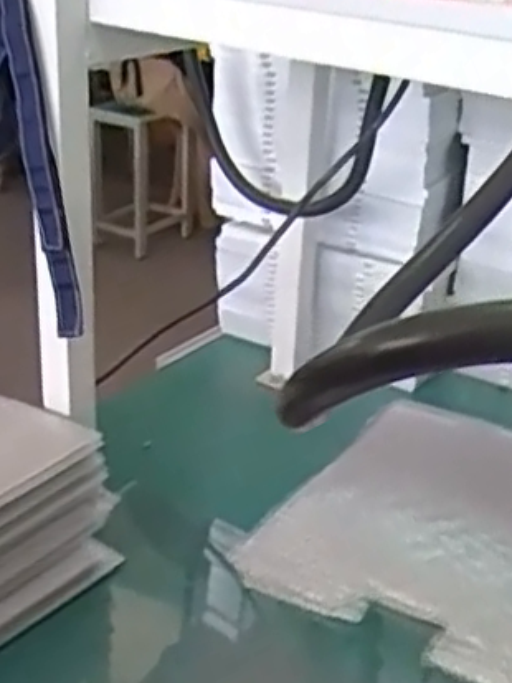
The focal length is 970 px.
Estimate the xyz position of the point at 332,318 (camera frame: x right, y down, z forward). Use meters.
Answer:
(0.085, -0.026, 1.064)

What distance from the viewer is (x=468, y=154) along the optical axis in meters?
0.965

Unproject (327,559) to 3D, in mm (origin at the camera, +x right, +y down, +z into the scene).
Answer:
(58, 174, 784)

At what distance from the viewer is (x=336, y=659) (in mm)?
1375

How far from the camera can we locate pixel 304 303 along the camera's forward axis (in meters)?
1.058

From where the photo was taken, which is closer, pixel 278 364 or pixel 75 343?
pixel 75 343

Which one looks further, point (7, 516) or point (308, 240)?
point (308, 240)

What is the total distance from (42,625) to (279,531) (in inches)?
7.81

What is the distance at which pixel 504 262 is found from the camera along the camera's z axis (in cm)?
99.5

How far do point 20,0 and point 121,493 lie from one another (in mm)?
439

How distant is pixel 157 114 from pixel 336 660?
1.931 meters

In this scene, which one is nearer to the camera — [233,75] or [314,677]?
[233,75]

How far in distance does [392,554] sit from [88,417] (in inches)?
10.47

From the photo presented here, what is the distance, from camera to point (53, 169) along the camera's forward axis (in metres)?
0.687

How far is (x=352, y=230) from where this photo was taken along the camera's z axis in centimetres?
99.8

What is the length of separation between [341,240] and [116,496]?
0.351 meters

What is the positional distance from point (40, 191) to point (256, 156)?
0.384 m

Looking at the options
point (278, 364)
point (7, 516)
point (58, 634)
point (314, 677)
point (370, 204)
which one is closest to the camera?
point (7, 516)

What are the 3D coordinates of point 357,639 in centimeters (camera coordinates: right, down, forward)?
(14.2, 41.3, 136.6)

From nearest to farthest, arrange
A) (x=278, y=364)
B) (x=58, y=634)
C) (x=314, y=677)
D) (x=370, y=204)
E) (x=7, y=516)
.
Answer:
1. (x=7, y=516)
2. (x=58, y=634)
3. (x=370, y=204)
4. (x=278, y=364)
5. (x=314, y=677)

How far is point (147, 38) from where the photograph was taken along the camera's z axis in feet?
2.167

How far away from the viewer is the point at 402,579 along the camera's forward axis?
2.511 feet

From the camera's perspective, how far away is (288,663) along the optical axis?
4.566 ft
